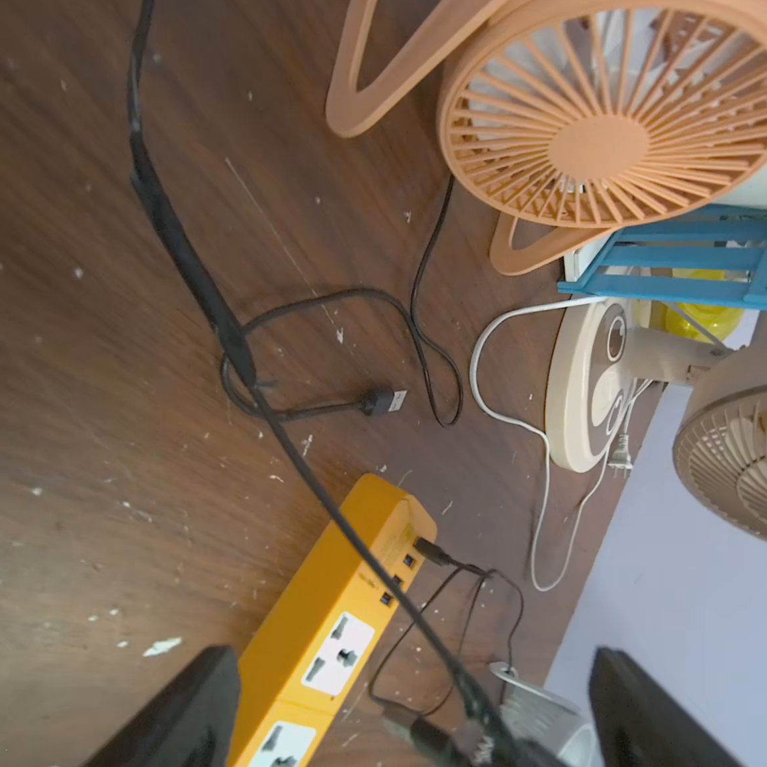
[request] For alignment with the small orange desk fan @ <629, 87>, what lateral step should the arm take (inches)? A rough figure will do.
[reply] About 3 inches to the right, I think.
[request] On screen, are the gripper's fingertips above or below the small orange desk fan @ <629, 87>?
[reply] The gripper's fingertips appear below the small orange desk fan @ <629, 87> in the picture.
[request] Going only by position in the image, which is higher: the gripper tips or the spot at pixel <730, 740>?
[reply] The gripper tips are higher in the image.
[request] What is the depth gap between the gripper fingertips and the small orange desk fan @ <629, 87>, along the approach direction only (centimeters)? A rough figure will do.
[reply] I'd say 12 centimeters.
